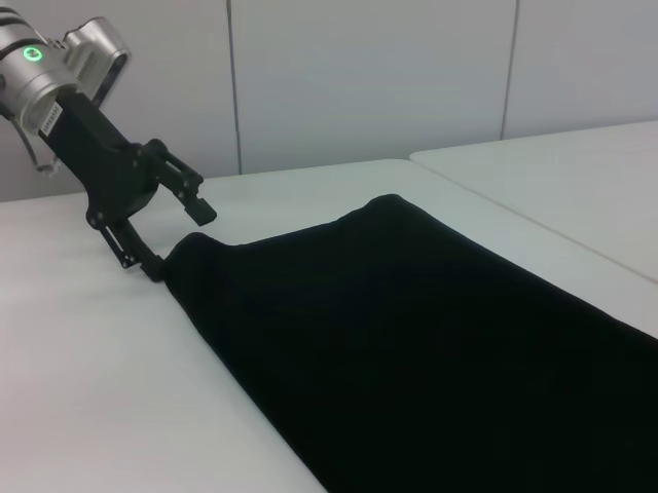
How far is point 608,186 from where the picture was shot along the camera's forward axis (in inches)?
28.55

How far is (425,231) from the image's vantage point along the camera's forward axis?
22.98 inches

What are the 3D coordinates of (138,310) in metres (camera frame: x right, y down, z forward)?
(-0.145, 0.046, 0.460)

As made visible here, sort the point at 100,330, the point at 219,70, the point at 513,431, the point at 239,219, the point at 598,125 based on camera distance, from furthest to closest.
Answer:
the point at 598,125
the point at 219,70
the point at 239,219
the point at 100,330
the point at 513,431

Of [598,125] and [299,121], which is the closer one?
[299,121]

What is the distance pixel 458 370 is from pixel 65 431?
22.6cm

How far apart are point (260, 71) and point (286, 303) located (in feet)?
1.428

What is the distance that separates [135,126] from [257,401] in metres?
0.522

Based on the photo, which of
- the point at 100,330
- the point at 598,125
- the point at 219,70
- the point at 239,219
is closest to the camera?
the point at 100,330

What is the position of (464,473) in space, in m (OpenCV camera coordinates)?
(0.063, 0.110, 0.304)

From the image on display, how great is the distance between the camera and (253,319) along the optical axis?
1.425 feet

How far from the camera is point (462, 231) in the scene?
59.9cm

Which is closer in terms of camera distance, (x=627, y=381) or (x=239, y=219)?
(x=627, y=381)

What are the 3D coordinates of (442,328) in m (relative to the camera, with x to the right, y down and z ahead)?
(0.074, 0.055, 0.429)

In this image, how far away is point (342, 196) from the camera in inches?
27.49

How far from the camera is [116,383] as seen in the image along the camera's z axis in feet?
1.239

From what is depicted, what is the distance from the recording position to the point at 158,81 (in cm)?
76.3

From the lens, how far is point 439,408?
0.351 metres

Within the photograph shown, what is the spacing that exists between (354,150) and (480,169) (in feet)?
0.608

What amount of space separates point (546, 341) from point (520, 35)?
2.004 ft

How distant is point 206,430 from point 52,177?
539 millimetres

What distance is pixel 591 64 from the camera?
948 millimetres
